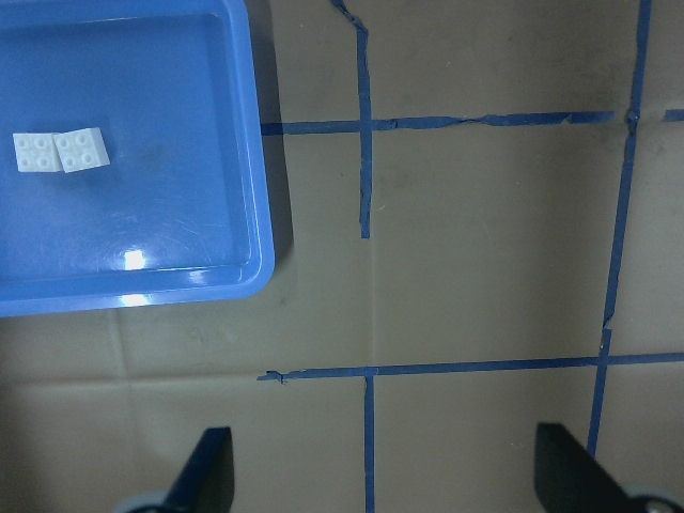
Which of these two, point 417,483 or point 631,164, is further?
point 417,483

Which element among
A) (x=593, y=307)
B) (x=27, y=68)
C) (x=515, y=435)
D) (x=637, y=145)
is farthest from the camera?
(x=515, y=435)

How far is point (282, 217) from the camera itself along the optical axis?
45.2cm

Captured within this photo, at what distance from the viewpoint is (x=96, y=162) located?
416 mm

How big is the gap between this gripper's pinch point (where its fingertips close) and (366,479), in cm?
41.7

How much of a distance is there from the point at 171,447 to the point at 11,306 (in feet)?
0.687

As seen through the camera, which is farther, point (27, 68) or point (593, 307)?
point (593, 307)

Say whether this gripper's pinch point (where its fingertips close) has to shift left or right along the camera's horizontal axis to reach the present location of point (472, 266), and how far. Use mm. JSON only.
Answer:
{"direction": "right", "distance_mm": 107}

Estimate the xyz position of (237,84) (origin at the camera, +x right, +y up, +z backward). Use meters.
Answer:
(-0.088, 0.133, -0.391)

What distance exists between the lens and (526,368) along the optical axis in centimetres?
50.1

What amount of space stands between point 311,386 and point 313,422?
4.2cm

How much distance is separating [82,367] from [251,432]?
0.181 meters

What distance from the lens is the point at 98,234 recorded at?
17.84 inches

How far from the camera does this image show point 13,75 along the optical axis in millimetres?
414

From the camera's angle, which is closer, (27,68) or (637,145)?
(27,68)

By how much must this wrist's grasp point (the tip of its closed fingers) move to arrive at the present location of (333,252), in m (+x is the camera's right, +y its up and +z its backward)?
(-0.024, 0.060, -0.303)

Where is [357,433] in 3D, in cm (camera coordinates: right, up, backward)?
(0.9, -18.9, -51.7)

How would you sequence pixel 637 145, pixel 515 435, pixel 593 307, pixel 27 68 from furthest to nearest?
pixel 515 435 > pixel 593 307 > pixel 637 145 > pixel 27 68

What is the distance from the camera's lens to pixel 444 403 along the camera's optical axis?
0.510m

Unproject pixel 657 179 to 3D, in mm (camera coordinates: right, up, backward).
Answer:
(284, 68, -451)

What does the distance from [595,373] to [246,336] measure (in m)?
0.356

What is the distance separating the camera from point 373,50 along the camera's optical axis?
415 mm

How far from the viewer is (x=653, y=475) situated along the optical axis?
54.2 cm

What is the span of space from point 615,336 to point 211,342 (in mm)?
402

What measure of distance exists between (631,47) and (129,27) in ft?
1.383

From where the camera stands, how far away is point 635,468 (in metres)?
0.539

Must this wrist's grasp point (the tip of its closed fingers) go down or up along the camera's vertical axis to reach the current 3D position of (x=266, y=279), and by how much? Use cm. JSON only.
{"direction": "up", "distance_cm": 3.7}
